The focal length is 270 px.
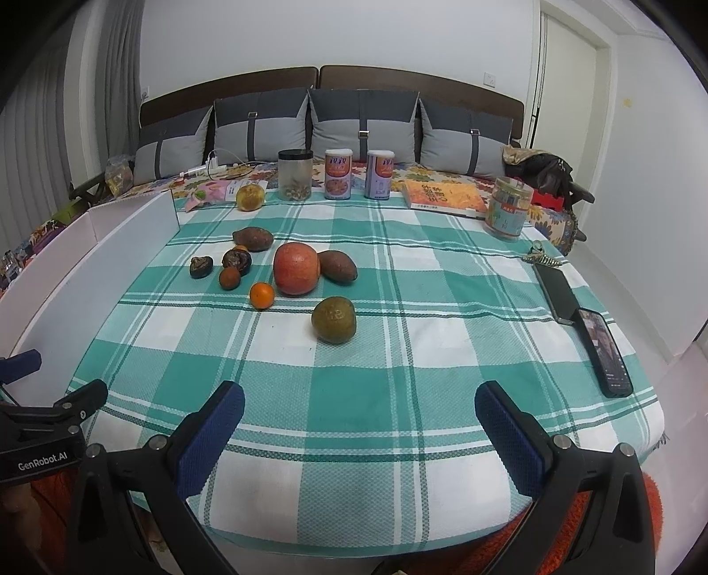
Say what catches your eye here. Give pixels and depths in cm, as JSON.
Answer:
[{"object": "red pomegranate", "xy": [295, 269], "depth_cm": 31.4}, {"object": "sweet potato", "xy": [253, 238], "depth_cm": 40.8}, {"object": "green citrus", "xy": [333, 320], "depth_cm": 27.1}, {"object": "checked tablecloth", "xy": [376, 389], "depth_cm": 25.3}]

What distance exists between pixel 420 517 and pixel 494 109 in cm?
188.0

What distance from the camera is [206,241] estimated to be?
45.9 cm

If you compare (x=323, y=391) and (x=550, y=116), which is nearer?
(x=323, y=391)

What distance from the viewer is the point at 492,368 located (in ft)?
0.900

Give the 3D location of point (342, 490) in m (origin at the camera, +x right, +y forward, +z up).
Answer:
(-0.012, 0.177, -0.146)

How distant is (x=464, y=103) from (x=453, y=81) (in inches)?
6.16

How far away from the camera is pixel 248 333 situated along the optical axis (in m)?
0.295

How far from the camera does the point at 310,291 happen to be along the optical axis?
358mm

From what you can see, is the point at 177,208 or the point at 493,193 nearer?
the point at 493,193

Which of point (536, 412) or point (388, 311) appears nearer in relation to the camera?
point (536, 412)

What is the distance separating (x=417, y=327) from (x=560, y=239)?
1212 mm

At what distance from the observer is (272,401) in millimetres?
234

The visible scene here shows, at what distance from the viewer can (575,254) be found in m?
1.730

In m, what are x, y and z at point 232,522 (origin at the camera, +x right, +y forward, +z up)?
(-0.098, 0.144, -0.170)

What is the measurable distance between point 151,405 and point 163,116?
1905 millimetres

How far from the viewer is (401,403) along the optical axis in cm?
24.2

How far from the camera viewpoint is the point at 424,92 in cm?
116.7
